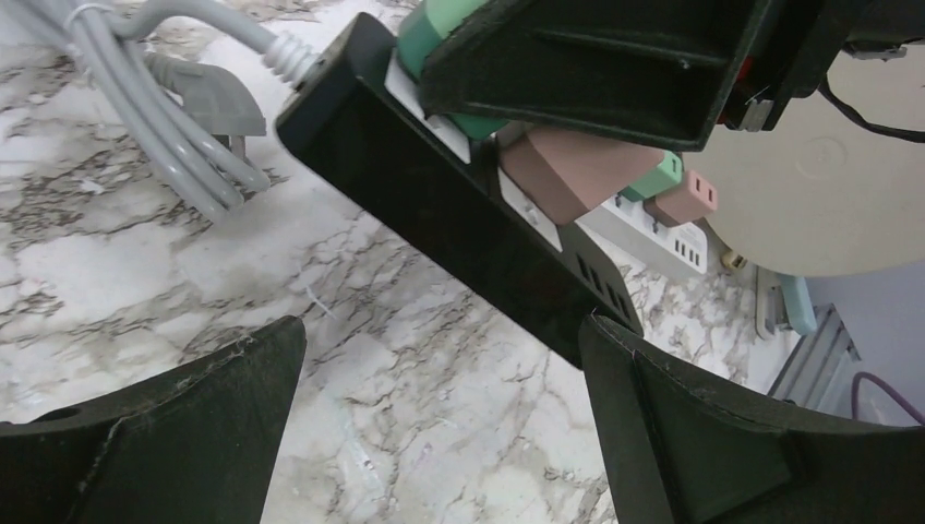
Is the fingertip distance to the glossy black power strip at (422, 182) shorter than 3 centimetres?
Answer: no
